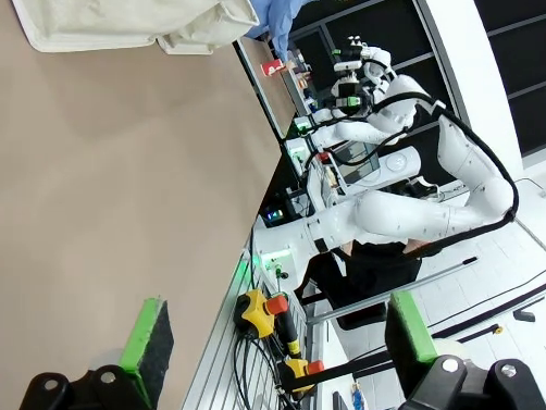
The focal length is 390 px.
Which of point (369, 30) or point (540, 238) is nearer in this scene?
point (540, 238)

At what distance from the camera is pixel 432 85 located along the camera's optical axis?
3.981m

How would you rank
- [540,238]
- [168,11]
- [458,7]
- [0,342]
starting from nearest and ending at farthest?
[0,342] → [168,11] → [540,238] → [458,7]

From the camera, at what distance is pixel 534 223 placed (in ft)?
10.308

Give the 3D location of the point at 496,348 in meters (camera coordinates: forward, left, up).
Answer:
(2.356, -1.578, -1.025)

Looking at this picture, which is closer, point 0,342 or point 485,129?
point 0,342

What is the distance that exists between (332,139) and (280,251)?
1.228 metres

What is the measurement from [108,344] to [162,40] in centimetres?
46.7

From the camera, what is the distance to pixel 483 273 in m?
3.024

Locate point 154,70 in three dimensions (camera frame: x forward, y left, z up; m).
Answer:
(0.507, 0.163, 0.186)

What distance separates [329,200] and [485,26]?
2774mm

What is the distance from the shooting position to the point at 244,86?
1.002m

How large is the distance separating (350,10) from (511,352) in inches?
141.39

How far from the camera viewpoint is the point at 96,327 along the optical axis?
251mm

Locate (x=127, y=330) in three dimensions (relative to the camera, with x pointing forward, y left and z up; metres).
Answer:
(0.283, 0.113, -0.098)

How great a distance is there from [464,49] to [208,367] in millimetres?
4064

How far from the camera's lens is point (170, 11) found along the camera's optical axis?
1.264 feet

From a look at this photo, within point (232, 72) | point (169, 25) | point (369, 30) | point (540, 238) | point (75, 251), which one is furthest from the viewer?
point (369, 30)

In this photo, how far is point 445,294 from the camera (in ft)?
10.124

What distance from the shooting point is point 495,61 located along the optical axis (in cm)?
357.4

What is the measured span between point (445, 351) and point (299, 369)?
2.790 feet

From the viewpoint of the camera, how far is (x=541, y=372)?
1.960 meters
